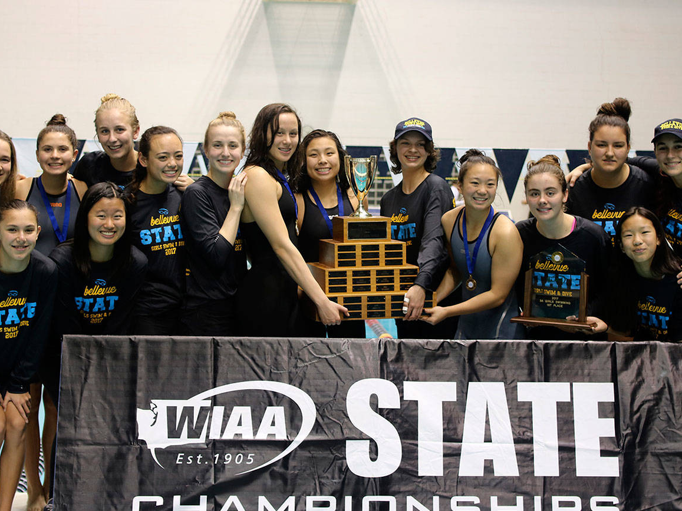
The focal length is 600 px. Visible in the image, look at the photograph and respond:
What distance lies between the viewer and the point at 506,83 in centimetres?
878

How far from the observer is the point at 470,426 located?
2.42m

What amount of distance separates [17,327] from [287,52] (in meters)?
6.70

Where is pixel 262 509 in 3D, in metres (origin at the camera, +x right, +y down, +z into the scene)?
(-0.30, 0.99, 2.35)

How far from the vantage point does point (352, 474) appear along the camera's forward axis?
238cm

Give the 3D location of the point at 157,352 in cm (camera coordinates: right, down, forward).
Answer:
(-74, 39, 244)

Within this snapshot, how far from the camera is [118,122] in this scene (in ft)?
10.9

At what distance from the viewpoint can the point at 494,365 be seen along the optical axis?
8.11ft

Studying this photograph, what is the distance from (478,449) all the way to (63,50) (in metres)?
7.98

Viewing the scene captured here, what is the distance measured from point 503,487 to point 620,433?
52 cm

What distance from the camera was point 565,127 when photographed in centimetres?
891

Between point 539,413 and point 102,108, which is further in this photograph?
point 102,108

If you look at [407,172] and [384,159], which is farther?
[384,159]

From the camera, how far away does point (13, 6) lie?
7996mm

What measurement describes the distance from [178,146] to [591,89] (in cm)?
765

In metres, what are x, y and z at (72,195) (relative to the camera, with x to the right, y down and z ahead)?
(-1.45, -0.32, 3.27)

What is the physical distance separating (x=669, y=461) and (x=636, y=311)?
2.48 feet

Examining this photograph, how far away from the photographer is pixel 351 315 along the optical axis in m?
2.88

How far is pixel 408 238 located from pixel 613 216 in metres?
1.14

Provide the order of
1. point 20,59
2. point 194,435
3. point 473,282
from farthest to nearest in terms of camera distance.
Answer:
point 20,59 → point 473,282 → point 194,435

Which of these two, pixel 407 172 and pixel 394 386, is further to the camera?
pixel 407 172

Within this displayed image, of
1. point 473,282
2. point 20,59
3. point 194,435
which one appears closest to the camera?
point 194,435

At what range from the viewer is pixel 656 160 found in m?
3.38
